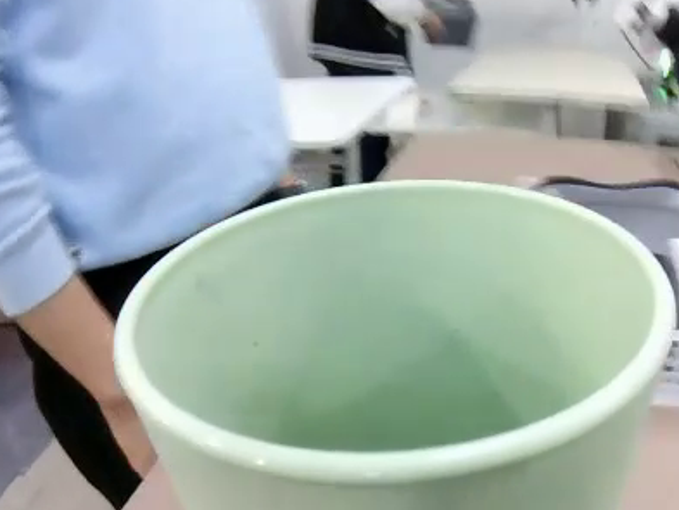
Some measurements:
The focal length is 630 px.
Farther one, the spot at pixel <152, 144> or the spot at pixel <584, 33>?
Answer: That would be the spot at pixel <584, 33>.
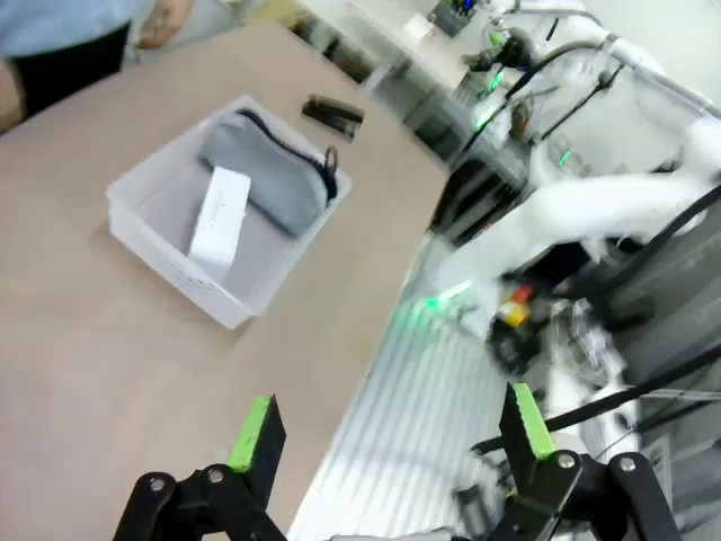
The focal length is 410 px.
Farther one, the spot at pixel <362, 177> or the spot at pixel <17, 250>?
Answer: That would be the spot at pixel <362, 177>.
